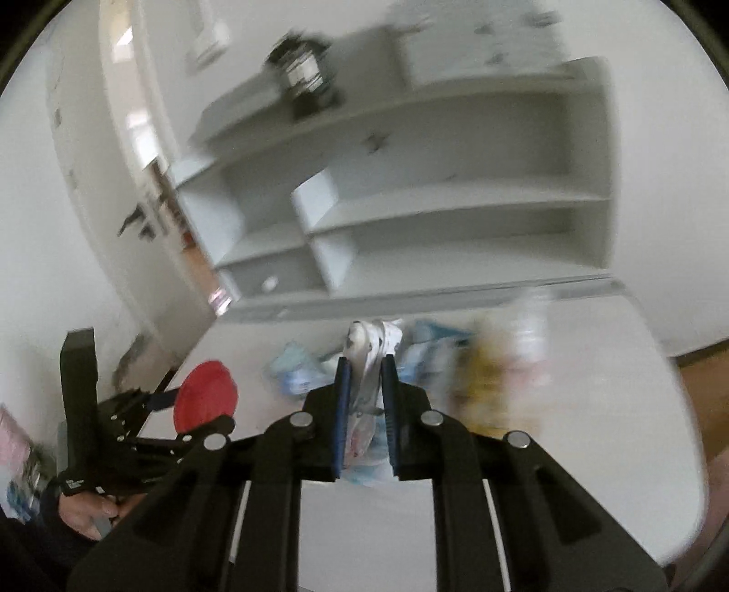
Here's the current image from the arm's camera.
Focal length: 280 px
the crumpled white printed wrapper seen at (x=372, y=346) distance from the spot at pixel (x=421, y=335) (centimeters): 19.5
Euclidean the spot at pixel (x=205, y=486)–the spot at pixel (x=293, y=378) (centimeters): 25.3
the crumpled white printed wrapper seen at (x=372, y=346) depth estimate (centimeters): 12.0
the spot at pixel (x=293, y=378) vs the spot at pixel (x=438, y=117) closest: spot at pixel (x=293, y=378)
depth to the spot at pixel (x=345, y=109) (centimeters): 29.8
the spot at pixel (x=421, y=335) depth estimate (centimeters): 30.5
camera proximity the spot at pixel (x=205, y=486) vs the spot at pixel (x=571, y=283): spot at pixel (x=205, y=486)
